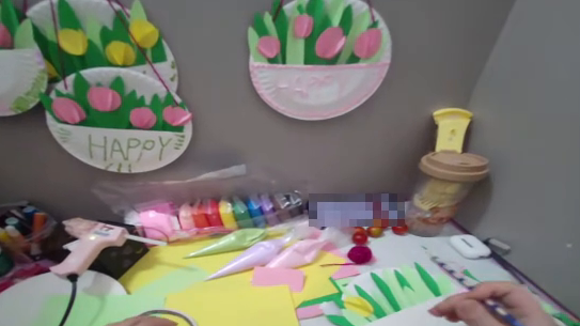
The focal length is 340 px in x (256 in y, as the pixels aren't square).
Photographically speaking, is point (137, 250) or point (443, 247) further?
point (443, 247)

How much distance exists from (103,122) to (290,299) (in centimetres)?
39.0

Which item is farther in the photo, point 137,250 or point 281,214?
point 281,214

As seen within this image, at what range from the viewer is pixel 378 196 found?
629mm

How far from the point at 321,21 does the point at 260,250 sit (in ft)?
1.254

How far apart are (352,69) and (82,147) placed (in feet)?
1.213

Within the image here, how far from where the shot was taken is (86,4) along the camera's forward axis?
395mm

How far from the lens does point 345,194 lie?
2.032 ft

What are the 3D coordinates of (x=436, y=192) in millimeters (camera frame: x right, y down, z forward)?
(221, 62, 527)

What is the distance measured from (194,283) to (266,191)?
9.57 inches

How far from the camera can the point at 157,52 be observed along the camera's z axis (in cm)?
43.3

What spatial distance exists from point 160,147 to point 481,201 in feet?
1.636

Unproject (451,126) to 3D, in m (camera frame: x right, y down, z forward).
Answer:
(0.245, -0.068, 0.570)

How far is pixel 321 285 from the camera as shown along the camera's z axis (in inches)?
16.96

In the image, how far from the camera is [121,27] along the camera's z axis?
0.413 metres

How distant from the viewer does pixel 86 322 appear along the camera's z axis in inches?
13.49

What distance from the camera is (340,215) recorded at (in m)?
0.624

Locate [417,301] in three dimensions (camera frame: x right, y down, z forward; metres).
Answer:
(0.166, 0.236, 0.405)

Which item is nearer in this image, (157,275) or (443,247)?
(157,275)

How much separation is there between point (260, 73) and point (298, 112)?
0.270 ft

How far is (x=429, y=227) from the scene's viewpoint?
1.853 feet
